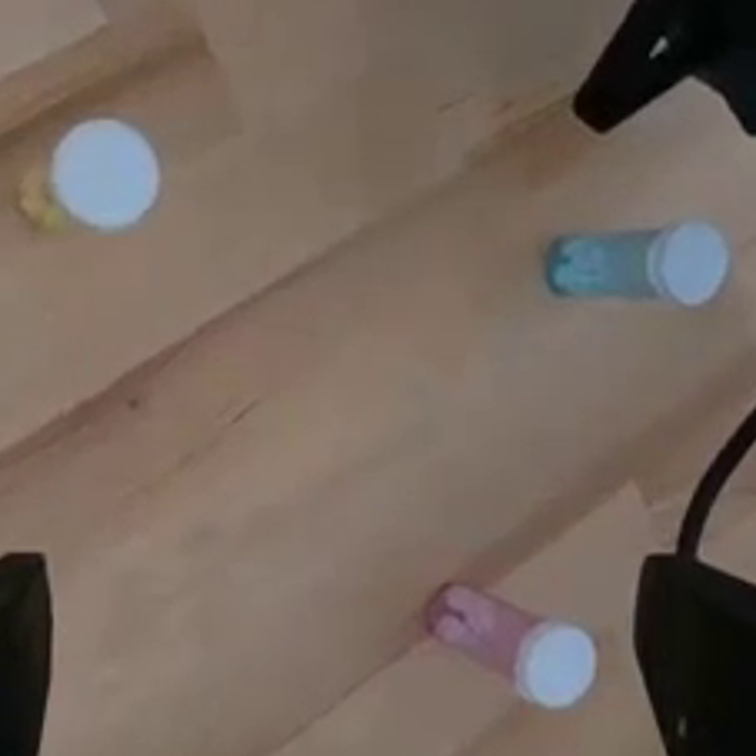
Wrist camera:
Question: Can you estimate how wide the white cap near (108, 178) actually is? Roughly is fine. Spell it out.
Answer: twenty-six millimetres

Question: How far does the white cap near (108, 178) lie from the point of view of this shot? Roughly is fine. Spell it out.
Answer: two hundred sixty-two millimetres

